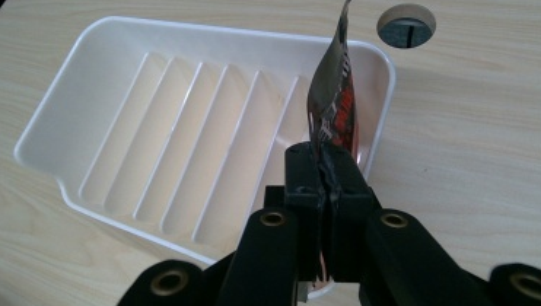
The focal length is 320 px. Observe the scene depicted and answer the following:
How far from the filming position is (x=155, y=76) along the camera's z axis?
256 millimetres

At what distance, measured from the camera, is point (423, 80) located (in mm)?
252

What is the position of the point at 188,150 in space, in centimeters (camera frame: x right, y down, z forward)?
(-5.8, -0.2, 22.9)

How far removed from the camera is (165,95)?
0.244 metres

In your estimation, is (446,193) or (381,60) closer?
(381,60)

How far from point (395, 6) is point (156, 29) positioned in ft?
0.690

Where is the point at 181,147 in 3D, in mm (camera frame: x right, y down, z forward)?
(-63, -4, 227)

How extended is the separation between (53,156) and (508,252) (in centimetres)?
32.1

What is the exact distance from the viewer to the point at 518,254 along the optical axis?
0.197 m

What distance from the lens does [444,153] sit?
0.230m

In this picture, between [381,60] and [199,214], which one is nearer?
[381,60]

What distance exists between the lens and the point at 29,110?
37.4cm

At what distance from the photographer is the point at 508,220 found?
0.204 m

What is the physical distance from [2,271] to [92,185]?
0.168 metres

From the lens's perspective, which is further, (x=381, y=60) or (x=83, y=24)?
(x=83, y=24)

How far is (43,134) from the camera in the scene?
231 mm

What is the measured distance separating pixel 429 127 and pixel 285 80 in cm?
11.7
